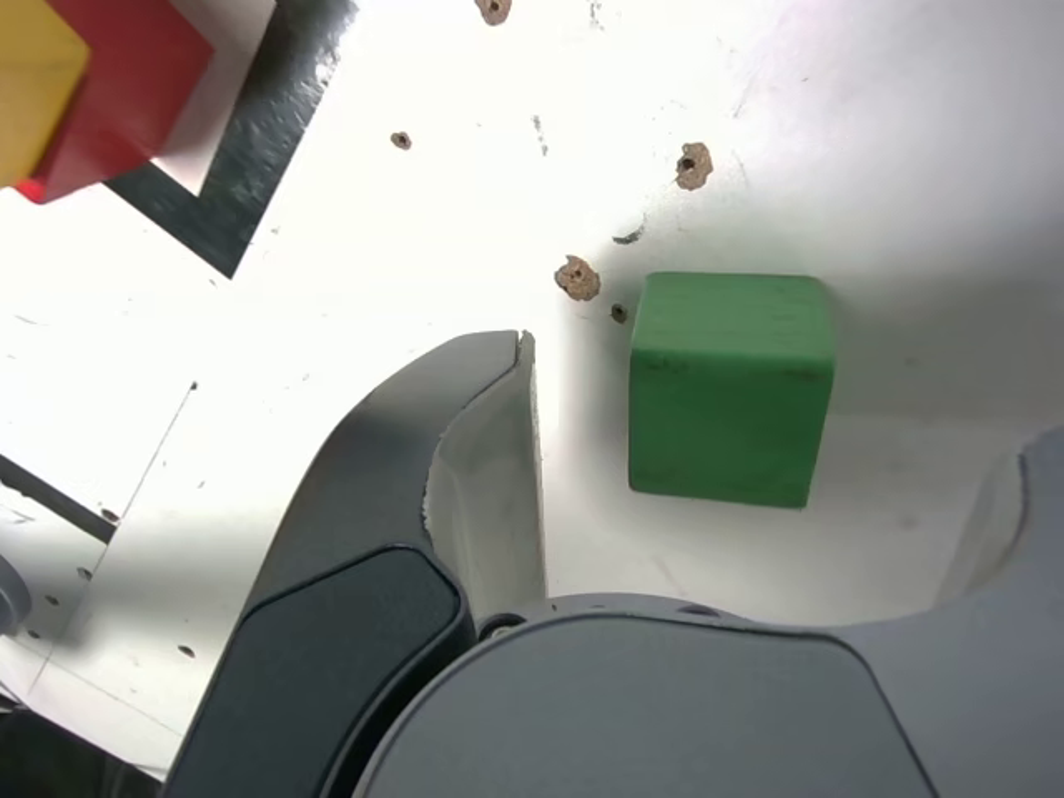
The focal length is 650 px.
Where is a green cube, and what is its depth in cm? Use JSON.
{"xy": [732, 384], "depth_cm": 13.2}
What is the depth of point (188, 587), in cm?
31.4
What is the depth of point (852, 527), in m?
0.195
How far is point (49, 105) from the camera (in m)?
0.129
